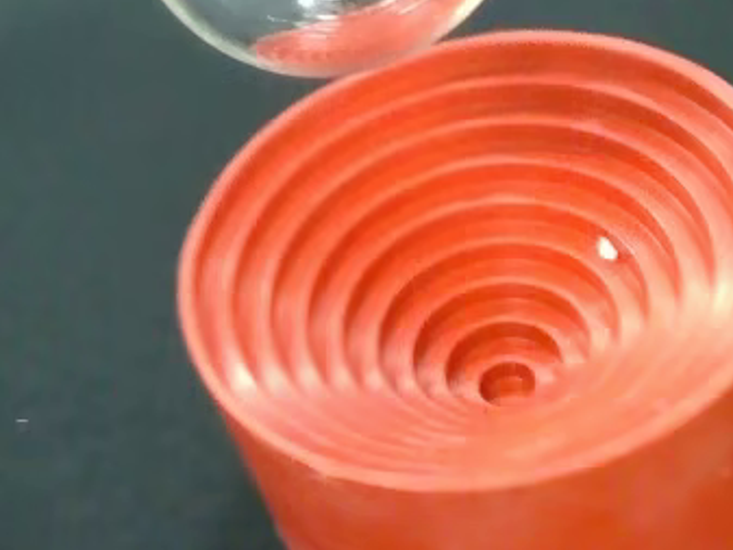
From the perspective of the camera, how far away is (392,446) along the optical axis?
0.19 m

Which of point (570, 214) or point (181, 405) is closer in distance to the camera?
point (570, 214)

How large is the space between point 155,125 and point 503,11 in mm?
88

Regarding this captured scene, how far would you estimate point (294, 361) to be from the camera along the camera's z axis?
213mm

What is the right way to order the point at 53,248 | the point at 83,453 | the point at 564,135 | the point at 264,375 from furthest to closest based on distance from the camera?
the point at 53,248 → the point at 83,453 → the point at 564,135 → the point at 264,375

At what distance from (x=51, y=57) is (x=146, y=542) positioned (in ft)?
0.53

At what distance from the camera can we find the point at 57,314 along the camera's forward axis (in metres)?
0.28

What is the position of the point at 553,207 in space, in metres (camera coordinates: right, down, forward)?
(0.032, -0.012, 0.231)

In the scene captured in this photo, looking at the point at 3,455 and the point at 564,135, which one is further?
the point at 3,455

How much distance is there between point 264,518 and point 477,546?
63 millimetres

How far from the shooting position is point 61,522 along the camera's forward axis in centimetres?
24.6

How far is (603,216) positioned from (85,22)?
18.5 centimetres

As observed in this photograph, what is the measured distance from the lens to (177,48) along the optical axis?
13.33 inches

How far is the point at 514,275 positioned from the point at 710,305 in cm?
4.5

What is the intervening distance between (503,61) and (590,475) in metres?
0.08

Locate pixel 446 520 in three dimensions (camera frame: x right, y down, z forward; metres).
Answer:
(0.011, 0.033, 0.180)

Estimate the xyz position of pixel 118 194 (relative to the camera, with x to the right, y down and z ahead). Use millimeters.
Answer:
(-58, -19, 305)

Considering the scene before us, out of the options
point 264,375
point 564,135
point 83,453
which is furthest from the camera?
point 83,453

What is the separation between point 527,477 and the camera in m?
0.17

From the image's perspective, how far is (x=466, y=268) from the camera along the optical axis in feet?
0.77

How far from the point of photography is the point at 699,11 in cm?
30.4

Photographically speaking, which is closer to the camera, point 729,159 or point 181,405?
point 729,159

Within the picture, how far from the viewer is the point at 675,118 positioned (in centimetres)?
21.4
